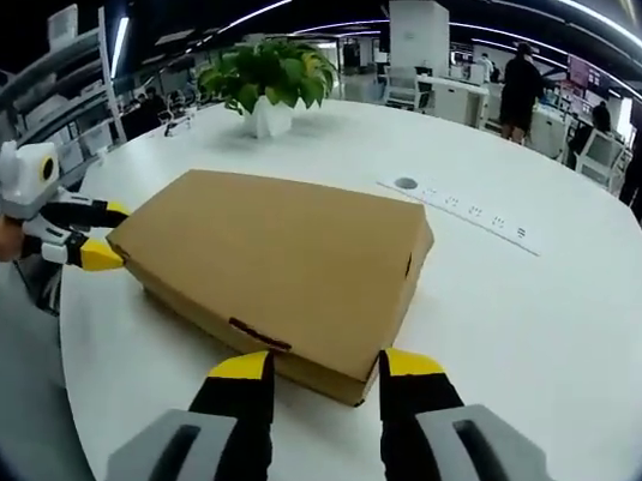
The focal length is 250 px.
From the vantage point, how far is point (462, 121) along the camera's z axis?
236.8cm

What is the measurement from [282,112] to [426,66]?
516.2 cm

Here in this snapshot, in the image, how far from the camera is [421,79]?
8.214 feet

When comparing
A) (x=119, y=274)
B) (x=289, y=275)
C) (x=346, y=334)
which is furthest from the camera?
(x=119, y=274)

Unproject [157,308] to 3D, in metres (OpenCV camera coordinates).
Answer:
(-0.191, 0.080, 0.244)

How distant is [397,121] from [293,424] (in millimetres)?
829

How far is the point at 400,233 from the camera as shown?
16.9 centimetres

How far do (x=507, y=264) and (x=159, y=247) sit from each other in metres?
0.378

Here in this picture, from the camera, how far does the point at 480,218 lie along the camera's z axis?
0.325 m

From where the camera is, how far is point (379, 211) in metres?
0.186

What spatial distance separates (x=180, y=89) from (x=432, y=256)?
692.7 cm

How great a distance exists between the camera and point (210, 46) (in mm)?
4549

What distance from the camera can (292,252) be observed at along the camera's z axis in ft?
0.533

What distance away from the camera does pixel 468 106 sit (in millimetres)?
2267

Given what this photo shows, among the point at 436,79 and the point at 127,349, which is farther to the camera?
the point at 436,79

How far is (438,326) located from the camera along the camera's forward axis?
209 millimetres

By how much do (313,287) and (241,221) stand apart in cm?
9.0

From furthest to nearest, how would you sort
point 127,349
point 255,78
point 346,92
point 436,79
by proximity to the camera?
1. point 346,92
2. point 436,79
3. point 255,78
4. point 127,349

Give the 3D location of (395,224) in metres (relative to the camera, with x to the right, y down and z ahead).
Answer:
(0.053, -0.011, 0.175)

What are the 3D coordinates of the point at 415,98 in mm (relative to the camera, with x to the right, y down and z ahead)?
(1165, -1756, 2620)

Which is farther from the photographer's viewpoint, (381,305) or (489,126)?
(489,126)

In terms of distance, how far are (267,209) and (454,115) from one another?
10.056 feet

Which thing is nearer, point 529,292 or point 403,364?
point 403,364
